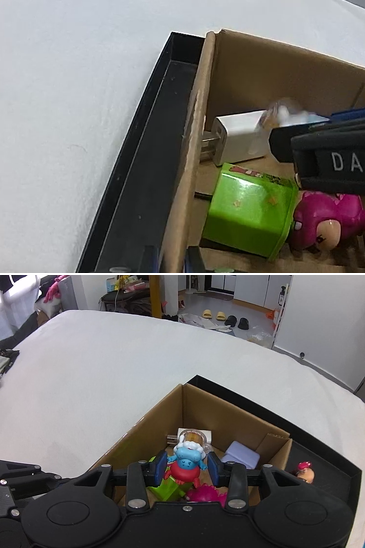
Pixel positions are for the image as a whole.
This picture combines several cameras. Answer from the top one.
Edge to edge, the green block seen at (246, 213) spans 44 mm.
Seen from the camera, the white charger seen at (236, 138) lies at a depth of 223 mm.
